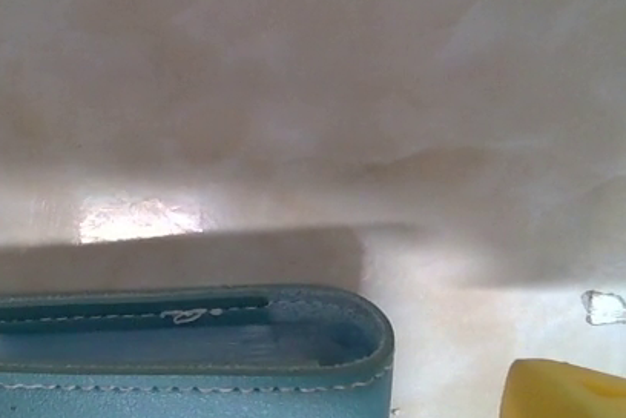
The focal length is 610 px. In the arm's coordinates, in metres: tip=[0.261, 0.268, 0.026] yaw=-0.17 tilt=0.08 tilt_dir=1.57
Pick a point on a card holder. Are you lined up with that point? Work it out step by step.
Card holder: pixel (201, 404)
Where the gripper would land: (228, 390)
Offset right in the image ≈ -0.004 m
Offset up in the image ≈ -0.002 m
Image right, in the arm's axes = (cos(yaw), sin(yaw)) = (cos(-0.17), sin(-0.17)) = (0.986, -0.169)
Image up, in the arm's axes = (-sin(yaw), cos(yaw)) = (0.169, 0.986)
Move = offset right × image right + offset up × image up = -0.004 × (0.986, -0.169) + (-0.002) × (0.169, 0.986) = (-0.004, -0.001) m
New position = tip + move = (0.261, 0.268) + (-0.004, -0.001) = (0.257, 0.267) m
Length of the move = √((-0.004)² + (-0.001)²) = 0.004 m
Lined up (within 0.02 m)? 0.004 < 0.02, so yes
